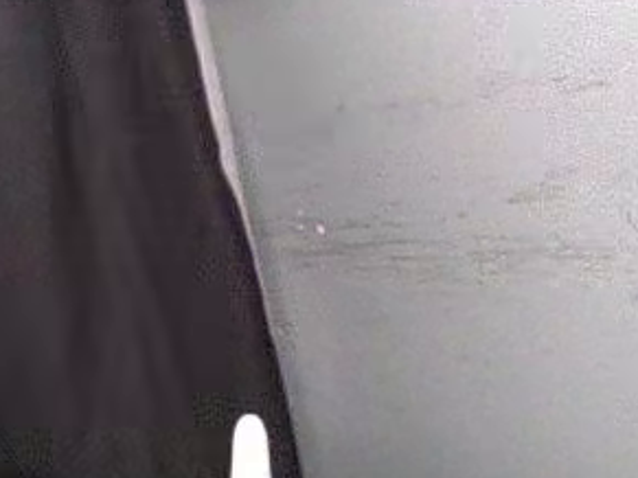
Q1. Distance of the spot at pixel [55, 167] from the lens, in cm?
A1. ~87.8 centimetres

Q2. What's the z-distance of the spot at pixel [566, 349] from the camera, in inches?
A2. ~30.1 inches

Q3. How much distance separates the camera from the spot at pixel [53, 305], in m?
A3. ~0.888 metres

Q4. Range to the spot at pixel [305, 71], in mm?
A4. ~866 millimetres

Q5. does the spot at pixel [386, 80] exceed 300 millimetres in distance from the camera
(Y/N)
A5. Y

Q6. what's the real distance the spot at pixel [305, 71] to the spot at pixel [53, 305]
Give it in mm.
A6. ~357 millimetres

